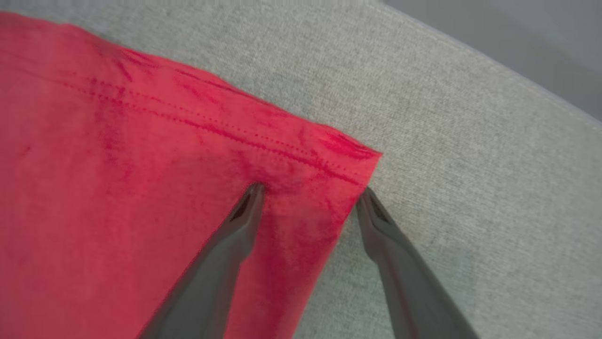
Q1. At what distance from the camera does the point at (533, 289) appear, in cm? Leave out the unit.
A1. 10.0

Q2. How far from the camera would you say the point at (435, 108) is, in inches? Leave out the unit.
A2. 4.1

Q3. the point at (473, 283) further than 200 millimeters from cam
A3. nope

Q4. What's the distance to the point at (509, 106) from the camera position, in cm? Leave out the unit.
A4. 10.6

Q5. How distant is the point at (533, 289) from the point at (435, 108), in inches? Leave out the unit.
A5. 3.7

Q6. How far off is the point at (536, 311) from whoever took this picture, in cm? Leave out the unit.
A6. 9.8

